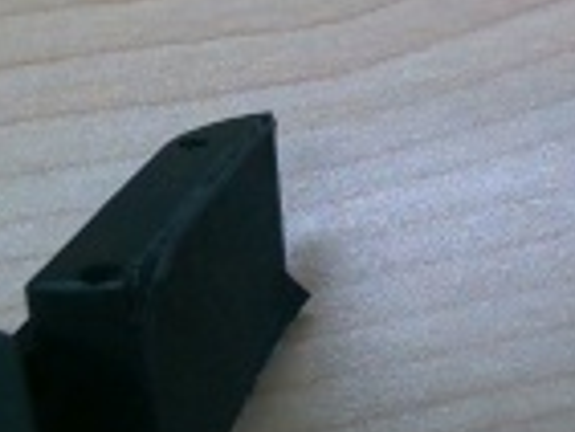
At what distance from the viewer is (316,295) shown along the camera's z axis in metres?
0.11

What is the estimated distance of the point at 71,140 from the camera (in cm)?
12.5

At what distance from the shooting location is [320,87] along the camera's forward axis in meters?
0.12

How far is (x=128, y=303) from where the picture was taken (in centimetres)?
6.7

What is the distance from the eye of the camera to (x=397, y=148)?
0.12 metres

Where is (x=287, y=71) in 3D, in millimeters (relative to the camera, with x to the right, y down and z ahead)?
(0, -20, 124)

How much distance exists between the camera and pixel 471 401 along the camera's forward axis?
0.10 m

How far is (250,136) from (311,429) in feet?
0.12

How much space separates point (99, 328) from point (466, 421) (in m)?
0.05

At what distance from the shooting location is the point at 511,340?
0.10 metres

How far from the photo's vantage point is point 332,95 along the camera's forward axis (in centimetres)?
12.1

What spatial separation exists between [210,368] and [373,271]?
3.5cm

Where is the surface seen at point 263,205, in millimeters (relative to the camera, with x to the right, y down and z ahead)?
(-2, -1, 88)

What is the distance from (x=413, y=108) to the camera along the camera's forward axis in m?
0.12

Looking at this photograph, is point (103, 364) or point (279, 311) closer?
point (103, 364)

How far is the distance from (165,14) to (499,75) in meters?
0.05

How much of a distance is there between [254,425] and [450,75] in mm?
51

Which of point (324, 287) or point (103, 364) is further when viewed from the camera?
point (324, 287)

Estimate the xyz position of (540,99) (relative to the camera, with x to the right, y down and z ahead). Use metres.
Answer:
(0.034, -0.015, 0.114)
